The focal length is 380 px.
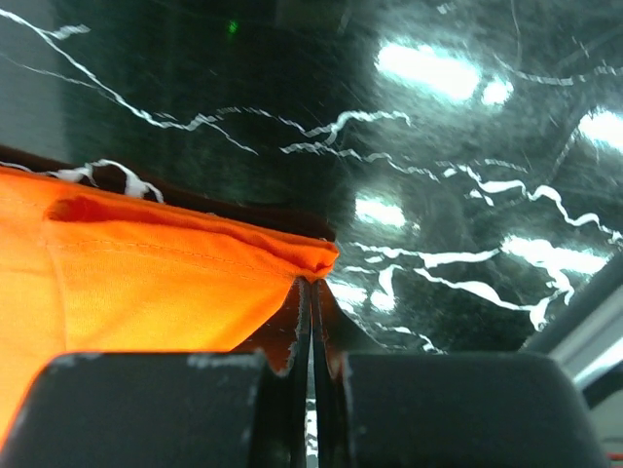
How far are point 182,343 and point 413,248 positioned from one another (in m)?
0.111

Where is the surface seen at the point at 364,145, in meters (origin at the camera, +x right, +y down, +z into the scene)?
(0.016, -0.030, 0.125)

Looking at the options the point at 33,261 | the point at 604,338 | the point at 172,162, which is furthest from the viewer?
the point at 604,338

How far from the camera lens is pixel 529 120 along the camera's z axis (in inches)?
4.74

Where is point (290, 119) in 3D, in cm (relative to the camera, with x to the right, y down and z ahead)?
(-0.8, -3.7, 12.0)

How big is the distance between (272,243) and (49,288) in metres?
0.099

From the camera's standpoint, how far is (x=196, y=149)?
0.126 meters

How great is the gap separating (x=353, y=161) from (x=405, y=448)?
0.108 metres

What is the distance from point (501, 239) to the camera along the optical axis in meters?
0.148

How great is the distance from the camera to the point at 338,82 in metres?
0.114

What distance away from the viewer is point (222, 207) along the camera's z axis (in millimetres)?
139

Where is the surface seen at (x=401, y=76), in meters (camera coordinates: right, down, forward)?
(0.026, -0.048, 0.113)

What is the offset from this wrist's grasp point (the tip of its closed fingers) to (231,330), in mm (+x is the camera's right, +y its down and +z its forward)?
(-35, 21, 18)

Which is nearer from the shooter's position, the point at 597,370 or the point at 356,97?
the point at 356,97

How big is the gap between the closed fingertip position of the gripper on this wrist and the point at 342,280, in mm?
17

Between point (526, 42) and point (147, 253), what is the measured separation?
14.5 centimetres

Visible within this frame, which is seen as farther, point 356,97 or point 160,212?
point 160,212

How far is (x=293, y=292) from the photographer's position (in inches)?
5.03

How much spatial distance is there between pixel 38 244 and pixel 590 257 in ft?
0.723

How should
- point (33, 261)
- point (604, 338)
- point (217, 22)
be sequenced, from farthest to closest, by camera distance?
1. point (604, 338)
2. point (33, 261)
3. point (217, 22)

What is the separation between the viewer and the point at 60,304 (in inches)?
6.43

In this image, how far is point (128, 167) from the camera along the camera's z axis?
0.426ft

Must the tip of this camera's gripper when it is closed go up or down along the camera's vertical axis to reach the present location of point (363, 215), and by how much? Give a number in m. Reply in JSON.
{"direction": "up", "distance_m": 0.028}

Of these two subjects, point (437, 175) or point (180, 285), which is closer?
point (437, 175)

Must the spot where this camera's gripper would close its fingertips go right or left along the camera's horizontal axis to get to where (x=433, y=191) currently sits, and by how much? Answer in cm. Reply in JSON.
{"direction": "right", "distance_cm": 4.4}

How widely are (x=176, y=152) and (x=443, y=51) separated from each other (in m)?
0.089

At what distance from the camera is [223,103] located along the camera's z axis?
117mm
